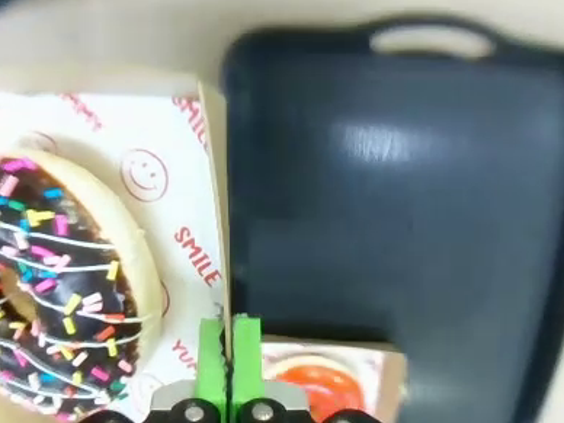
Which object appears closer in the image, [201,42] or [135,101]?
[135,101]

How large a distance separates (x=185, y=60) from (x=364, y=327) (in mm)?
246

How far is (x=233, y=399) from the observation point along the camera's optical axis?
0.11 meters

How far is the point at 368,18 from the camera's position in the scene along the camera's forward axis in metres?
0.35

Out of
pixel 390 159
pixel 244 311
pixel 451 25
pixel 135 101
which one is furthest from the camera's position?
pixel 244 311

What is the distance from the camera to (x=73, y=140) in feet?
0.49

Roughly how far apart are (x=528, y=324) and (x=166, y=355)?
345 millimetres

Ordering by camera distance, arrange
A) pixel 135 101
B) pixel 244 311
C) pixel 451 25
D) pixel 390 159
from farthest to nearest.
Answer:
pixel 244 311 > pixel 390 159 > pixel 451 25 > pixel 135 101

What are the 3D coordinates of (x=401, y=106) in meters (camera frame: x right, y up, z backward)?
(0.085, 0.073, -0.361)

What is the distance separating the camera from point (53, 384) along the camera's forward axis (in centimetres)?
16.0

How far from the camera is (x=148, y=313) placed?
0.15 metres

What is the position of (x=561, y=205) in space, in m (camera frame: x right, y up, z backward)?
(0.220, 0.004, -0.375)

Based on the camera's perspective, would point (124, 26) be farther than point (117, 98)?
Yes

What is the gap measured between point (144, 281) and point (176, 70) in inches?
9.67

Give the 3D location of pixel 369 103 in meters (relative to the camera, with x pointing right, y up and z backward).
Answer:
(0.062, 0.075, -0.362)

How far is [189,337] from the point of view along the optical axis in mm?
166

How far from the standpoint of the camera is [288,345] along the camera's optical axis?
385 mm

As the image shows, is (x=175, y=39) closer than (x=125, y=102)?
No

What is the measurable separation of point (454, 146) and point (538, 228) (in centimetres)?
9.9

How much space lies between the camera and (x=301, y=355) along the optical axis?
0.39 meters

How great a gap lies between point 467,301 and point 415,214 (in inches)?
3.45

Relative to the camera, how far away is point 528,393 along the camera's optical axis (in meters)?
0.41

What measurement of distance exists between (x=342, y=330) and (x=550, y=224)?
0.19m
